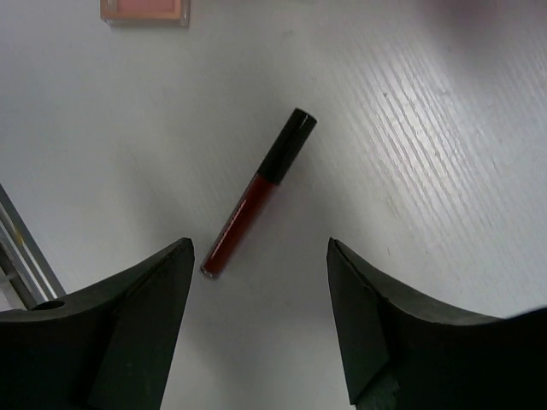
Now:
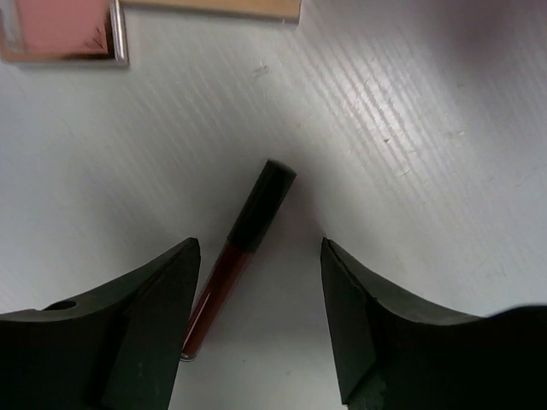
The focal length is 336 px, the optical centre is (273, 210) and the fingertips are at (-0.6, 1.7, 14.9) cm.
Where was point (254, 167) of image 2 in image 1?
[280, 119]
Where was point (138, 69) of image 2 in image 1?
[195, 31]
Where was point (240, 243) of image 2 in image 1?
[267, 175]
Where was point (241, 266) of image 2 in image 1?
[267, 196]
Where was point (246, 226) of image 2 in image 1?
[271, 161]
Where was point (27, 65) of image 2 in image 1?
[116, 22]
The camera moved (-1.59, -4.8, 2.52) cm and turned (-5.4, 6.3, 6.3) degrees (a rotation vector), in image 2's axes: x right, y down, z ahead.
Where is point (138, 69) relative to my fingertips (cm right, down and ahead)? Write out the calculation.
Same point in image 1: (195, 31)
Lens distortion: small
Without the rotation = (195, 31) rotated by (5.4, -6.3, -6.3) degrees = (126, -7)
Parallax in y = -7 - 69 = -76 px
Pixels from centre = -7 - 210 = -217 px
Depth = (focal length * move down - pixels from centre * move ahead) / parallax = (336 * (-4.8) - (-217) * 2.52) / (-76) = (-1612.8 - (-546.84)) / (-76) = -1065.96 / (-76) = 14.0 cm
Right of the camera = (x - centre x) * depth / focal length = (138 - 273) * 14.0 / 336 = -5.6 cm
Down from the camera = (y - centre y) * depth / focal length = (69 - 210) * 14.0 / 336 = -5.9 cm
Offset = (right, down, depth) - fingertips = (-5.6, -5.9, 14.0) - (-0.6, 1.7, 14.9) = (-5.0, -7.6, -0.9) cm
Between the fingers? no
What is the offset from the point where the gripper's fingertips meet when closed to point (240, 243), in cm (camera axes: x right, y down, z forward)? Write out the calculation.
Same point in image 1: (267, 175)
Lens distortion: small
Without the rotation = (267, 175) rotated by (5.4, -6.3, -6.3) degrees = (224, 145)
Parallax in y = 145 - 243 = -98 px
Pixels from centre = 145 - 210 = -65 px
Depth = (focal length * move down - pixels from centre * move ahead) / parallax = (336 * (-4.8) - (-65) * 2.52) / (-98) = (-1612.8 - (-163.8)) / (-98) = -1449 / (-98) = 14.8 cm
Right of the camera = (x - centre x) * depth / focal length = (240 - 273) * 14.8 / 336 = -1.5 cm
Down from the camera = (y - centre y) * depth / focal length = (243 - 210) * 14.8 / 336 = 1.5 cm
Offset = (right, down, depth) - fingertips = (-1.5, 1.5, 14.8) - (-0.6, 1.7, 14.9) = (-0.9, -0.2, -0.1) cm
Between the fingers? yes
